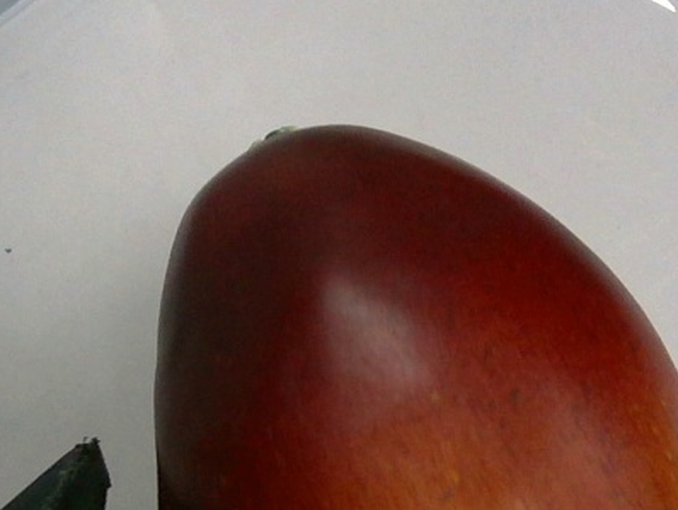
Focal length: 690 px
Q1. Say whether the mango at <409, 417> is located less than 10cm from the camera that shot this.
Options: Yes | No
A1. Yes

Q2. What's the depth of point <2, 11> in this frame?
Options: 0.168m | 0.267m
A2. 0.168m

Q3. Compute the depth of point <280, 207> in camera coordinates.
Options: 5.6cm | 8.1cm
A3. 8.1cm

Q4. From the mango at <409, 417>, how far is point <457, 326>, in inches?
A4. 0.4in

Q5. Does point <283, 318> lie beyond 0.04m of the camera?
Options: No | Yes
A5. Yes

